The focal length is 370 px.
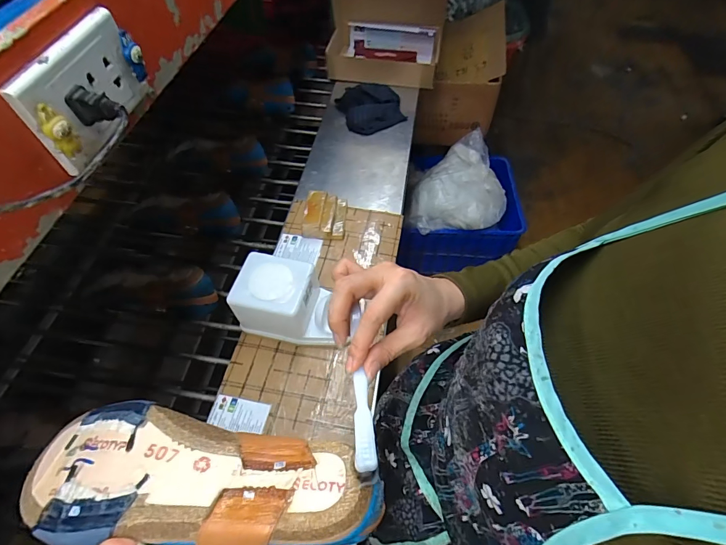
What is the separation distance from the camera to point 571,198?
6.587 ft

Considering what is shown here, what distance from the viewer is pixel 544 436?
0.550 ft

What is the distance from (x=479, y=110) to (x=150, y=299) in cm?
135.1

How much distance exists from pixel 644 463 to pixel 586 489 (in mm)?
26

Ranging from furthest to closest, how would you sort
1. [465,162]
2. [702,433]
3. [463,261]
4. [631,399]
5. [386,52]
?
[463,261] → [465,162] → [386,52] → [631,399] → [702,433]

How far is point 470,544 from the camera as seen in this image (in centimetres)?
25.3

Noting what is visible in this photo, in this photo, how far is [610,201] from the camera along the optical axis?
1.99m

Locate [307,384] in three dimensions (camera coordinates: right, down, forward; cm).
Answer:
(-8.7, 17.4, 57.7)

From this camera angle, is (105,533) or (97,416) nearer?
(105,533)

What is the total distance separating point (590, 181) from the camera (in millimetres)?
2104

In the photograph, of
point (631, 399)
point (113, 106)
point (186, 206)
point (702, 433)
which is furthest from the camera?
point (186, 206)

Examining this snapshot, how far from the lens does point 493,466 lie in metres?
0.20

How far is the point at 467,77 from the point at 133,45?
134.2 centimetres

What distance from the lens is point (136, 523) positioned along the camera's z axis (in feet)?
0.69

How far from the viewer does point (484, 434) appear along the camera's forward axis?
0.20 metres

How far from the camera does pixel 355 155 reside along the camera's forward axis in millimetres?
903

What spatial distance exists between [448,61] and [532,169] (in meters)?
0.94

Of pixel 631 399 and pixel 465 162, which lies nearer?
pixel 631 399

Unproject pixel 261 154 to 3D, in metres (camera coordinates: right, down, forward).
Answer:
(-0.245, -0.285, 0.896)

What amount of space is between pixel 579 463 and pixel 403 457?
0.23 meters

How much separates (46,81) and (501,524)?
39.9 centimetres

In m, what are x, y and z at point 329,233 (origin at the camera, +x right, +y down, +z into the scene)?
(-0.066, -0.077, 0.729)

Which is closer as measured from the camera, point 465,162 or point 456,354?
point 456,354
